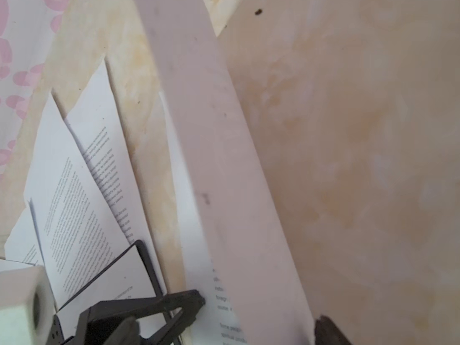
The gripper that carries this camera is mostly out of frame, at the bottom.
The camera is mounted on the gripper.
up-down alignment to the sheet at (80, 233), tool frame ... Down by 5in.
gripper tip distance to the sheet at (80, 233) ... 13in.
